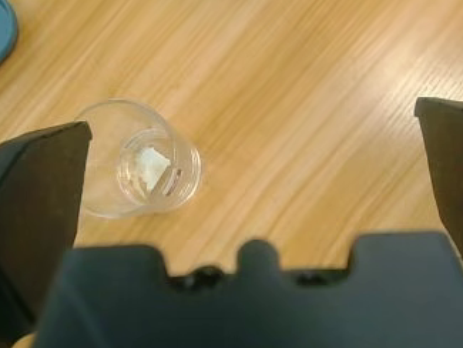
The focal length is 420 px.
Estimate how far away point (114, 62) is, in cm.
34.8
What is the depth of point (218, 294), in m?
0.051
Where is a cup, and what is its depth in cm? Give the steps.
Location: (141, 171)
Edges: (137, 103), (142, 213)
Apparent size = √((142 − 137)² + (213 − 103)²) = 110 px
Physical size ≈ 8.7 cm
Depth = focal length × physical size ÷ apparent size = 420 × 8.7 ÷ 110 = 33.2 cm
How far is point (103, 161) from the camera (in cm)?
33.8
